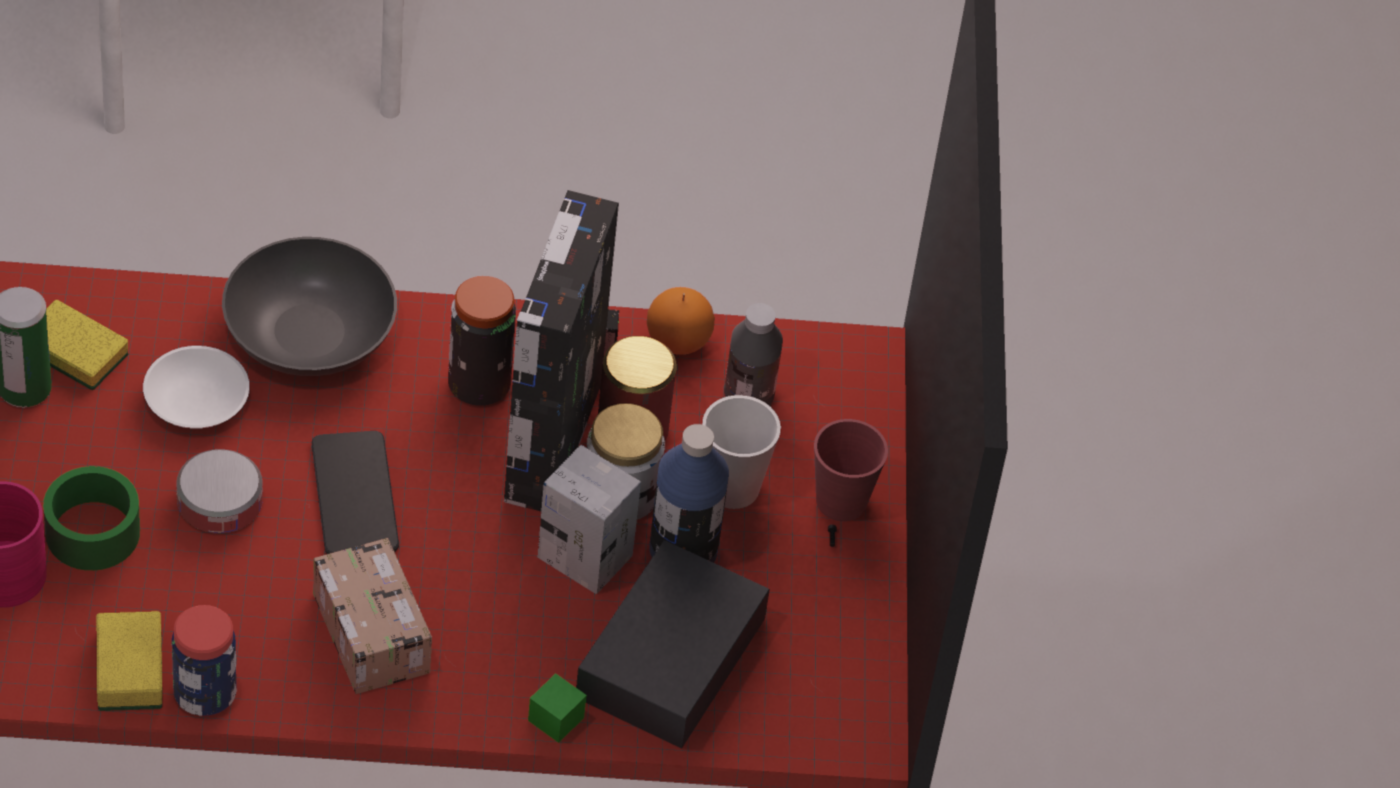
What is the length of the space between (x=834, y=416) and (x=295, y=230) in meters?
1.48

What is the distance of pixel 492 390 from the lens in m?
4.08

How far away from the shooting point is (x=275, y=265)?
13.646 ft

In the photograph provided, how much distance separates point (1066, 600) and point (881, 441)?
118.1 centimetres

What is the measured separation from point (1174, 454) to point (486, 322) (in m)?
1.56

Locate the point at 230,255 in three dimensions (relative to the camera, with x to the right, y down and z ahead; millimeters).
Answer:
(-631, -186, 5378)

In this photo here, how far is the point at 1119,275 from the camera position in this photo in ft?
18.00

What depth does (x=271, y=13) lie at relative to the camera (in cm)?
566.7

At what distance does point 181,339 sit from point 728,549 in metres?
0.61

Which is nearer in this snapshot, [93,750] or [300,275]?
[300,275]

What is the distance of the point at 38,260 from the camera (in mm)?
5345

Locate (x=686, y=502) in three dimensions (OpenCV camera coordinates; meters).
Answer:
(-0.013, 0.106, 3.892)

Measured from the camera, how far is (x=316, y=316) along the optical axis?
13.619ft

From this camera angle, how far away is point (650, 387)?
3992 millimetres

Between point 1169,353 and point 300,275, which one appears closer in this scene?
point 300,275

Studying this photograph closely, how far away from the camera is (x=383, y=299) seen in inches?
162.95

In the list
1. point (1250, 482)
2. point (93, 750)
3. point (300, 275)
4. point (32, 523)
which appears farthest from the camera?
point (1250, 482)
